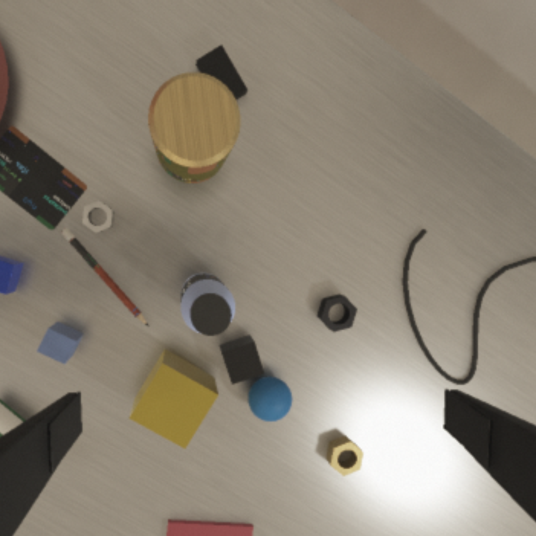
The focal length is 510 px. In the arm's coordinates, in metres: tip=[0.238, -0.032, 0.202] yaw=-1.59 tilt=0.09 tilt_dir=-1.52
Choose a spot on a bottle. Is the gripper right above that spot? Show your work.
Bottle: pixel (206, 306)
Spot straight below the gripper: (213, 304)
Error right in the image ~ -0.005 m
Error up in the image ~ -0.001 m
Image right, in the arm's axes = (cos(yaw), sin(yaw)) = (cos(-1.59), sin(-1.59)) = (-0.019, -1.000)
Image up, in the arm's axes = (-sin(yaw), cos(yaw)) = (1.000, -0.019)
Move = error right * image right + error up * image up = -0.005 * (-0.019, -1.000) + (-0.001) * (1.000, -0.019) = (-0.001, 0.005) m
Target = tip + move = (0.238, -0.032) + (-0.001, 0.005) = (0.237, -0.027) m
Length of the move = sqrt((-0.001)**2 + 0.005**2) = 0.005 m
Lined up (within 0.02 m)? 0.005 < 0.02, so yes
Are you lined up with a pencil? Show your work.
Pencil: pixel (103, 275)
Spot straight below the gripper: (213, 304)
Error right in the image ~ -0.096 m
Error up in the image ~ 0.012 m
Image right, in the arm's axes = (cos(yaw), sin(yaw)) = (cos(-1.59), sin(-1.59)) = (-0.019, -1.000)
Image up, in the arm's axes = (-sin(yaw), cos(yaw)) = (1.000, -0.019)
Move = error right * image right + error up * image up = -0.096 * (-0.019, -1.000) + 0.012 * (1.000, -0.019) = (0.014, 0.096) m
Target = tip + move = (0.238, -0.032) + (0.014, 0.096) = (0.252, 0.064) m
Length of the move = sqrt(0.014**2 + 0.096**2) = 0.097 m
Lined up (within 0.02 m)? 0.097 >= 0.02, so no
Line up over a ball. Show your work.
Ball: pixel (269, 399)
Spot straight below the gripper: (213, 304)
Error right in the image ~ 0.057 m
Error up in the image ~ -0.101 m
Image right, in the arm's axes = (cos(yaw), sin(yaw)) = (cos(-1.59), sin(-1.59)) = (-0.019, -1.000)
Image up, in the arm's axes = (-sin(yaw), cos(yaw)) = (1.000, -0.019)
Move = error right * image right + error up * image up = 0.057 * (-0.019, -1.000) + (-0.101) * (1.000, -0.019) = (-0.102, -0.055) m
Target = tip + move = (0.238, -0.032) + (-0.102, -0.055) = (0.136, -0.087) m
Length of the move = sqrt((-0.102)**2 + (-0.055)**2) = 0.116 m
Lined up before moving (within 0.02 m)? 0.116 >= 0.02, so no
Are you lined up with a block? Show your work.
Block: pixel (242, 359)
Spot straight below the gripper: (213, 304)
Error right in the image ~ 0.032 m
Error up in the image ~ -0.065 m
Image right, in the arm's axes = (cos(yaw), sin(yaw)) = (cos(-1.59), sin(-1.59)) = (-0.019, -1.000)
Image up, in the arm's axes = (-sin(yaw), cos(yaw)) = (1.000, -0.019)
Move = error right * image right + error up * image up = 0.032 * (-0.019, -1.000) + (-0.065) * (1.000, -0.019) = (-0.066, -0.031) m
Target = tip + move = (0.238, -0.032) + (-0.066, -0.031) = (0.172, -0.063) m
Length of the move = sqrt((-0.066)**2 + (-0.031)**2) = 0.073 m
Lined up (within 0.02 m)? 0.073 >= 0.02, so no
